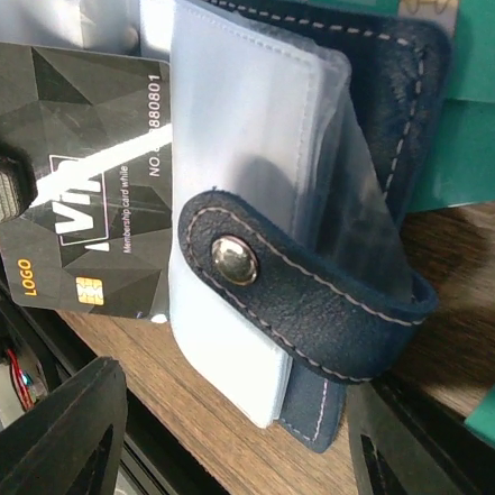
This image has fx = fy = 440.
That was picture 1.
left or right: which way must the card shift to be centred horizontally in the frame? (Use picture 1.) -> right
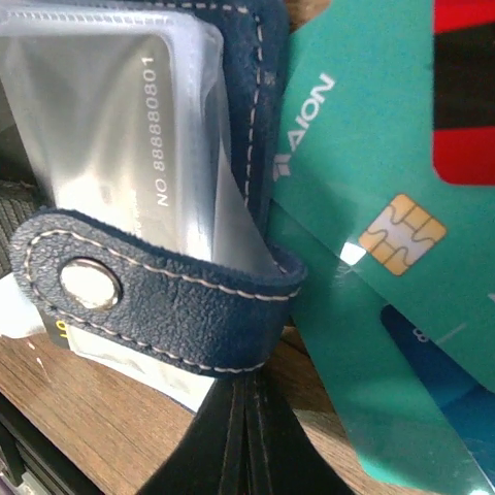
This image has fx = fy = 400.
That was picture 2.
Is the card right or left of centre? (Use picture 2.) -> right
